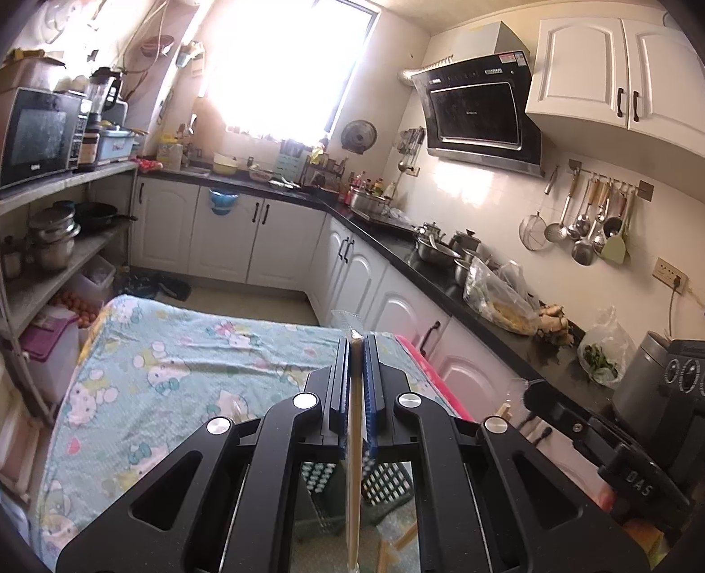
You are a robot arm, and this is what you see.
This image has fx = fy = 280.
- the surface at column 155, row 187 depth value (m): 1.24
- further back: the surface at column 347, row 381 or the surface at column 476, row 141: surface at column 476, row 141
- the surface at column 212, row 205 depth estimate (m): 1.43
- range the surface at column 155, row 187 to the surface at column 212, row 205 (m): 0.40
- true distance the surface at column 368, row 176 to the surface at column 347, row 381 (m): 2.34
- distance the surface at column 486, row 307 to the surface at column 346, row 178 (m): 1.78
